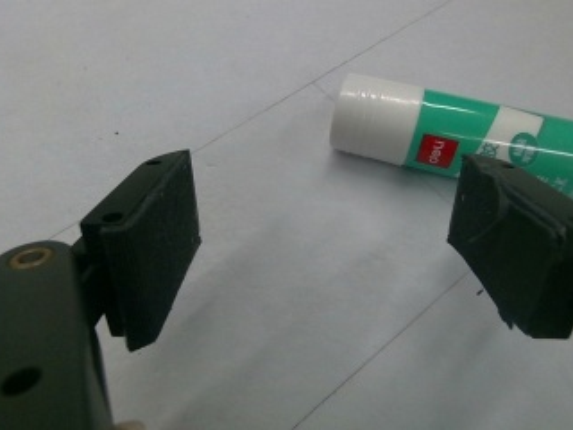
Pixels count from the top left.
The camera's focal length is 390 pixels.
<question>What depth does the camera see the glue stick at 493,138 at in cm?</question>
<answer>approx. 11.2 centimeters</answer>
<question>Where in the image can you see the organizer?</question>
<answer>no organizer in this image</answer>
